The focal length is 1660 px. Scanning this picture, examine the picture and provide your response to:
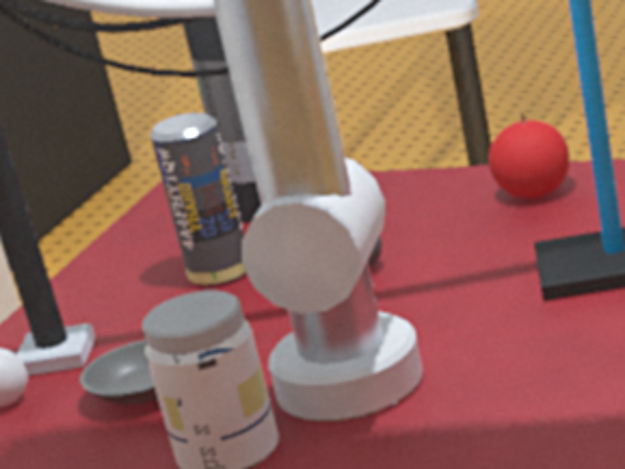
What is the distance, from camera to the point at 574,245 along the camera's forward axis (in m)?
1.265

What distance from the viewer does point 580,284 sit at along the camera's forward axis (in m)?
1.210

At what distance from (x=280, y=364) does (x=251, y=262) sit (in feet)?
0.284

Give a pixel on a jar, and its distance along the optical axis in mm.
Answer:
(210, 383), 1046 mm

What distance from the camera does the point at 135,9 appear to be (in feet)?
3.901

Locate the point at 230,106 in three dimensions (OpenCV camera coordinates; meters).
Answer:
(-0.069, -0.108, 1.446)

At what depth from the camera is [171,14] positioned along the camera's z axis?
1189 mm

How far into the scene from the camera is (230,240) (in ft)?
4.466

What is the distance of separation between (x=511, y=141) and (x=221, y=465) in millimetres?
448

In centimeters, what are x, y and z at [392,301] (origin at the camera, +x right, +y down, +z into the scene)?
(6.1, 5.1, 127.6)

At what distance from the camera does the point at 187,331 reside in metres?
1.037

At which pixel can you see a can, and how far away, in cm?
(200, 197), 134.1 cm

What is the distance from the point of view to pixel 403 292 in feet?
4.220

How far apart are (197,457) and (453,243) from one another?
1.212 feet

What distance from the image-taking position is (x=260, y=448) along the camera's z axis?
1.075m

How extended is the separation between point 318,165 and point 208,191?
28.6 centimetres
